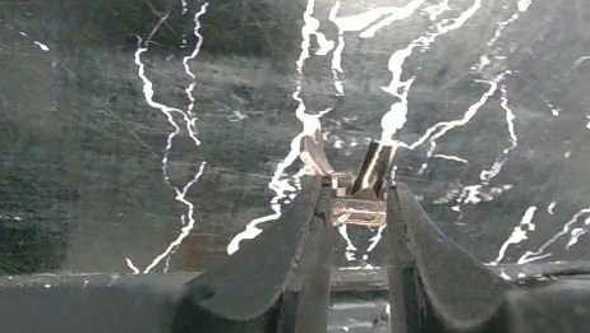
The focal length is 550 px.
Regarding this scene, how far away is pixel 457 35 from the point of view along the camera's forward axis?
186 mm

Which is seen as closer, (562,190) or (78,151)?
(78,151)

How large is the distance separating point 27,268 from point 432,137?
0.165 metres

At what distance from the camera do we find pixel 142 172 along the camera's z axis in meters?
0.205

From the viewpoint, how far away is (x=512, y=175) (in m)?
0.244

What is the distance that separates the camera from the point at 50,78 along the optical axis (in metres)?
0.173

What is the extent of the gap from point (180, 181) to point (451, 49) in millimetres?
110

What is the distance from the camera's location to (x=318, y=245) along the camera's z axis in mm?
99

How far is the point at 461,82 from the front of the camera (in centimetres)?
20.1

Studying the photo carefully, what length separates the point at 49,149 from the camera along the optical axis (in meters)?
0.191

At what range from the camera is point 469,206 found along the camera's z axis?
0.252 metres

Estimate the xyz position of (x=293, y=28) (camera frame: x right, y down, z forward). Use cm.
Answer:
(0.0, -4.4, 17.4)

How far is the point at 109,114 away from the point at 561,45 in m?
0.163

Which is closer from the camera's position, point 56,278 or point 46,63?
point 46,63

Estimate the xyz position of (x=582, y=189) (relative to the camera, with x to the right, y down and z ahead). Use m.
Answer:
(0.144, 0.012, 0.261)

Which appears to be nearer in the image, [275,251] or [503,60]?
[275,251]

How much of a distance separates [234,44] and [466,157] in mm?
113
